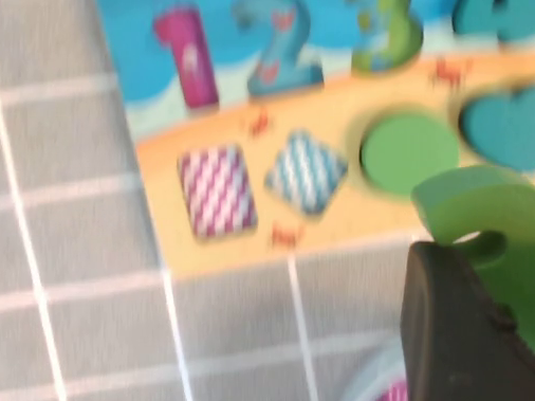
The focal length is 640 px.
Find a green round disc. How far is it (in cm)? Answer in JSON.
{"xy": [406, 151], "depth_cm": 22.6}
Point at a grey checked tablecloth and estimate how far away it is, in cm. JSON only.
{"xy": [32, 203], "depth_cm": 23.9}
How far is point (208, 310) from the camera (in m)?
0.243
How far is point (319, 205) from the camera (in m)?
0.235
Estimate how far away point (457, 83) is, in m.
0.230
